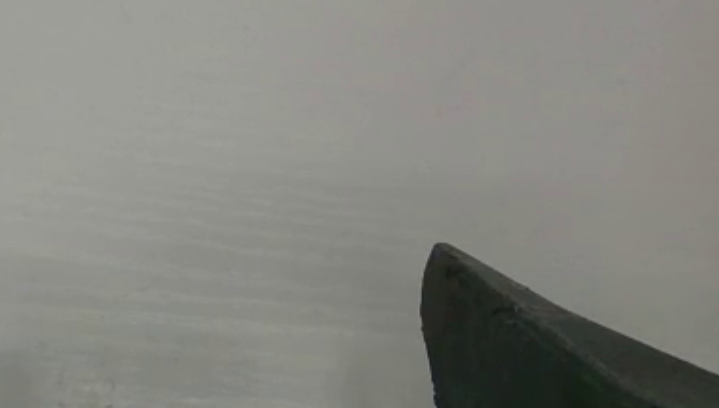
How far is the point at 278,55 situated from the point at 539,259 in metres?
0.083

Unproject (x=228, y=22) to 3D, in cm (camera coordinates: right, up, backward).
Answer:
(-3.6, 5.0, -22.8)

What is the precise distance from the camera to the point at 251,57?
0.224 m

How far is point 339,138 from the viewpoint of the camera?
21.8cm

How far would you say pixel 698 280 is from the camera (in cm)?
21.6

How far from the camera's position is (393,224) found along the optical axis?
210mm

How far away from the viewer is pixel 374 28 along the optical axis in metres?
0.234

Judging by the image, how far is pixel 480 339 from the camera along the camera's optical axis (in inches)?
4.95

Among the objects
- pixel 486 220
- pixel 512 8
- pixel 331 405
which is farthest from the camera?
pixel 512 8

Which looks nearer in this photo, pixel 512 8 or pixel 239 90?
pixel 239 90

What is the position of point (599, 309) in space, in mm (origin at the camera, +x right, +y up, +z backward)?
(54, -24, -211)

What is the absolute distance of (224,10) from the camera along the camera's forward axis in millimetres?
230

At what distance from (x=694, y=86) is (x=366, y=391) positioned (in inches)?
4.79

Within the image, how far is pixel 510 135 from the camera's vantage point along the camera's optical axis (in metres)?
0.225

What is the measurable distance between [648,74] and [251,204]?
112mm

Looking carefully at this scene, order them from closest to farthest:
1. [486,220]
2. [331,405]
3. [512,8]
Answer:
[331,405] < [486,220] < [512,8]

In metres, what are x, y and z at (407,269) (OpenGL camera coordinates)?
(0.010, -0.015, -0.206)

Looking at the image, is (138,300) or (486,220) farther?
(486,220)

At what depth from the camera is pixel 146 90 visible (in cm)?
21.6

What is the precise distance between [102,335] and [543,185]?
0.373 feet

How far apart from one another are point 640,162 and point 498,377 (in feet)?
0.407

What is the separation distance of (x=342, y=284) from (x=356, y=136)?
4.0 centimetres

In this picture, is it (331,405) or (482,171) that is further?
(482,171)
